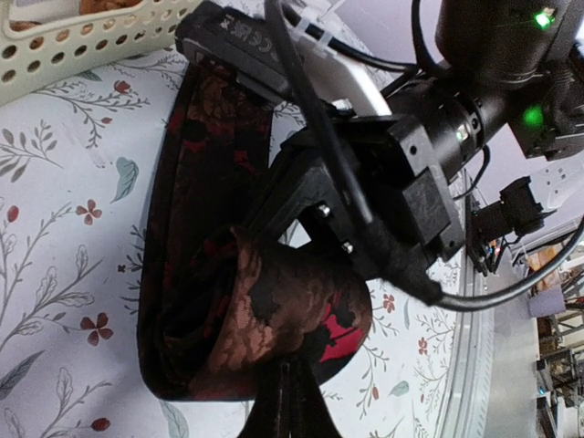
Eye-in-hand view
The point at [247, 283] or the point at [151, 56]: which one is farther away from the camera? The point at [151, 56].
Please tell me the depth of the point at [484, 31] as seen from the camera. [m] 0.095 m.
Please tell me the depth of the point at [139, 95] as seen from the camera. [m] 0.172 m.
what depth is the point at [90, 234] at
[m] 0.125 m.
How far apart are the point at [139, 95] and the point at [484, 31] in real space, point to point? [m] 0.191 m.
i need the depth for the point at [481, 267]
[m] 0.427 m.
